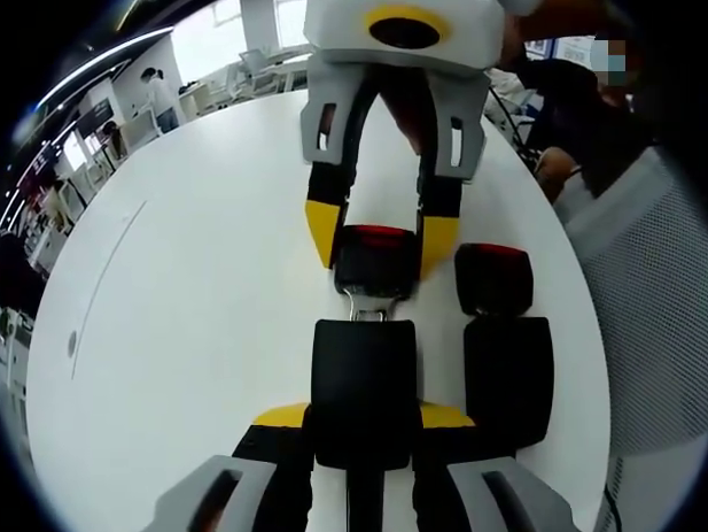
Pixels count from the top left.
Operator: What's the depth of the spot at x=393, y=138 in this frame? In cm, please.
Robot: The depth is 29.1 centimeters.
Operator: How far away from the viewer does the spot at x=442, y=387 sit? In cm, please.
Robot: Maybe 12.9 centimeters.
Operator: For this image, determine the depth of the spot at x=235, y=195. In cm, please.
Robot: 24.2 centimeters or so.
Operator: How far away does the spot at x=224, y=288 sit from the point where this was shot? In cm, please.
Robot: The spot at x=224, y=288 sits about 17.6 centimeters away.
